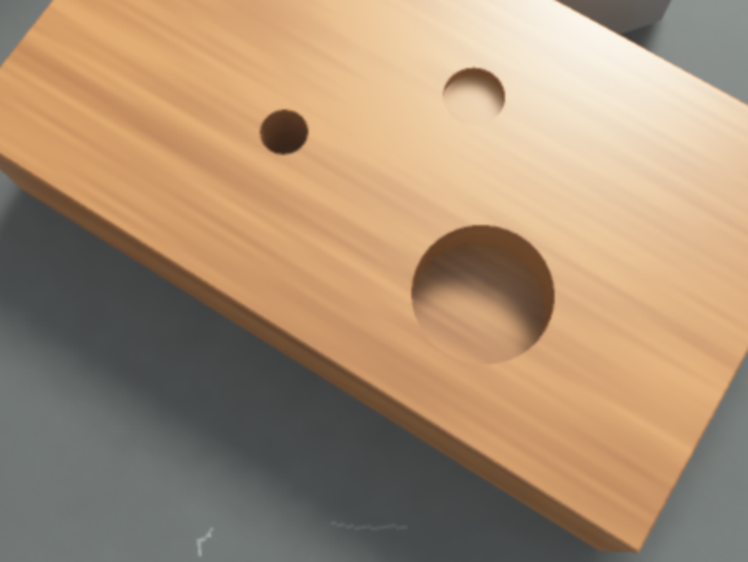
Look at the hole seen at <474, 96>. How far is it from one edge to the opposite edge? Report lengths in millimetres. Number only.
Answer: 16
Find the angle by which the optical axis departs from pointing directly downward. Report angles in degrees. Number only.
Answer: 14
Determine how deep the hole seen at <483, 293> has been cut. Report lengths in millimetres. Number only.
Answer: 17
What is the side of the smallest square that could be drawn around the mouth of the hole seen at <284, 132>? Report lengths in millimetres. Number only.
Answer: 12
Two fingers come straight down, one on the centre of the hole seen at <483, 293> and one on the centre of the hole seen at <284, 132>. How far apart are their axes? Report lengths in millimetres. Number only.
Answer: 65
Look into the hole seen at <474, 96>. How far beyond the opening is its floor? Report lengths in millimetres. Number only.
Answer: 5
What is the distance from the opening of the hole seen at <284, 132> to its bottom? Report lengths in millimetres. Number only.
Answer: 24
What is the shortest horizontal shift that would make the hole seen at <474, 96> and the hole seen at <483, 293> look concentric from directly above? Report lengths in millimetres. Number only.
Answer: 52
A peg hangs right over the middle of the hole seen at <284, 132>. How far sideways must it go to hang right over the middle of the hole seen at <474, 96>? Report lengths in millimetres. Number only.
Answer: 49
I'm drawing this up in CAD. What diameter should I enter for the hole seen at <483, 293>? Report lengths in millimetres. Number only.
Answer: 35
